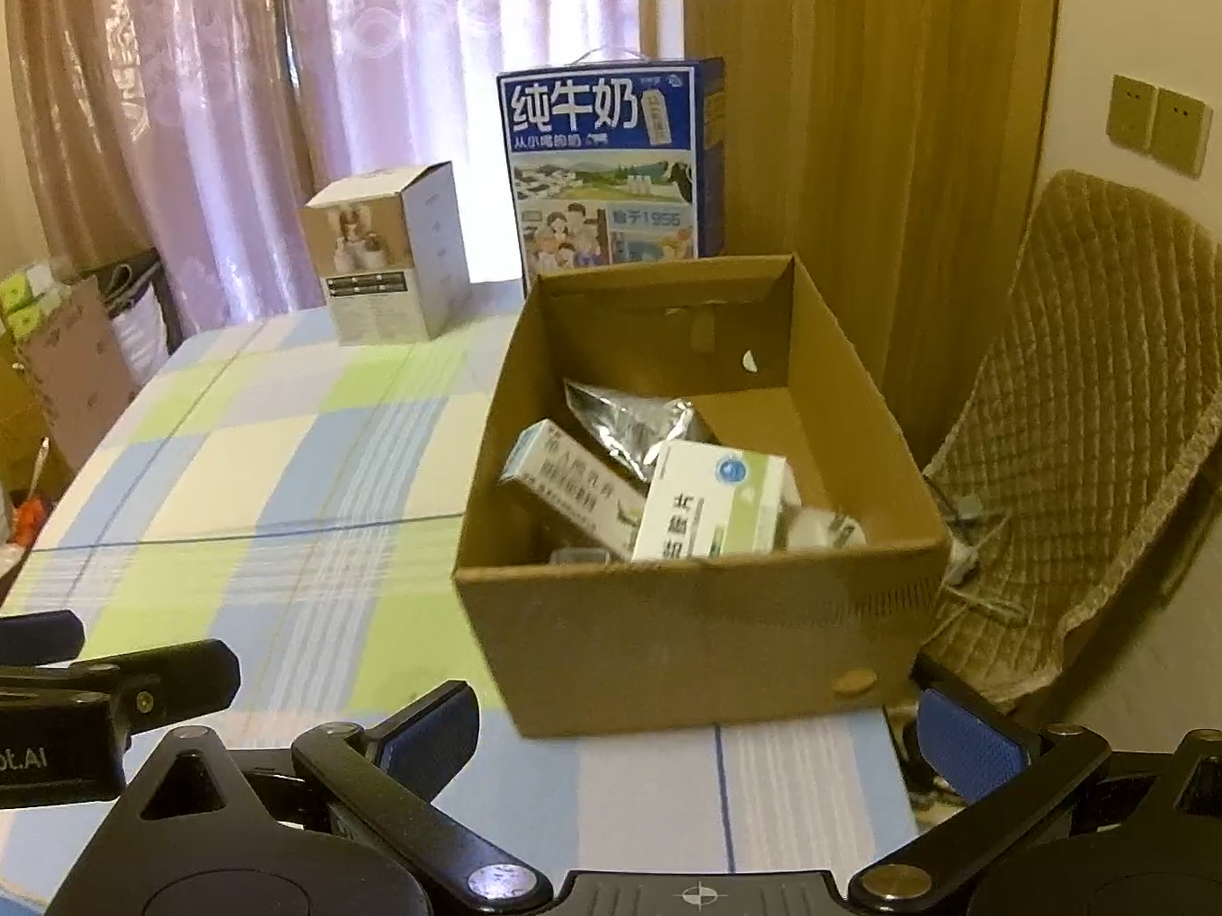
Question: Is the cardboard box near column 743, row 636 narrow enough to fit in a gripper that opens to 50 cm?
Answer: yes

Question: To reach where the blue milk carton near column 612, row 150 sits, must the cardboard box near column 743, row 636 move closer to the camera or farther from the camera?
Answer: farther

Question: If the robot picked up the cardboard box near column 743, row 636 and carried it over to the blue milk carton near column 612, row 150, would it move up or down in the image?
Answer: up

